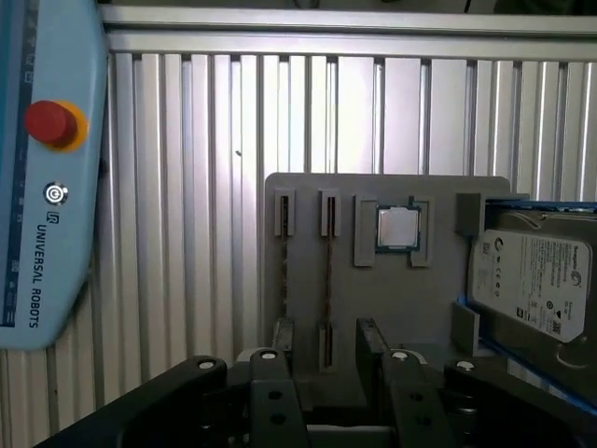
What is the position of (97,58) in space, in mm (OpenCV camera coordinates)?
(-147, -124, 266)

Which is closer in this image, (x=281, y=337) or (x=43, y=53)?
(x=281, y=337)

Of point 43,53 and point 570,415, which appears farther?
point 43,53

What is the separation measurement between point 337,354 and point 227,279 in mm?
112

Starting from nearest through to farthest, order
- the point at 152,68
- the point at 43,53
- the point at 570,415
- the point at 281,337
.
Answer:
the point at 570,415 < the point at 281,337 < the point at 43,53 < the point at 152,68

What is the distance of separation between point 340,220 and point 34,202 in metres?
0.232

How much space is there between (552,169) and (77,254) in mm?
395

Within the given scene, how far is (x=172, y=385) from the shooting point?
0.310 ft

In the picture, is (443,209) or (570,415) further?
(443,209)

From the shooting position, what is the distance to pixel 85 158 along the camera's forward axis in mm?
269

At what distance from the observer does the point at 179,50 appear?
0.297 meters

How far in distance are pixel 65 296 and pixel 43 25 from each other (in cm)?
19.7

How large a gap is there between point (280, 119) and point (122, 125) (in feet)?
0.424

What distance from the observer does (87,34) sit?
0.860ft

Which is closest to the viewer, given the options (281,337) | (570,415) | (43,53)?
(570,415)

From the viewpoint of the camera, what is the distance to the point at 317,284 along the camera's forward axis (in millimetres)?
308

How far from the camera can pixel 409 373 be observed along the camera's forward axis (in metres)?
0.104

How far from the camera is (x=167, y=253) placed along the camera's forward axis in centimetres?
30.8

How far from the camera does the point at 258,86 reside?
0.991 feet

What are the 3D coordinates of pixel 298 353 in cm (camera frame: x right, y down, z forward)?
(0.0, 10.6, 31.2)

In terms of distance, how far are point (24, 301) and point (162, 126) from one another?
0.170 metres

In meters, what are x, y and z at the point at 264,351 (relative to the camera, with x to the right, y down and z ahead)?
(-0.011, 0.041, 0.121)

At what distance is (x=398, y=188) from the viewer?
304 millimetres
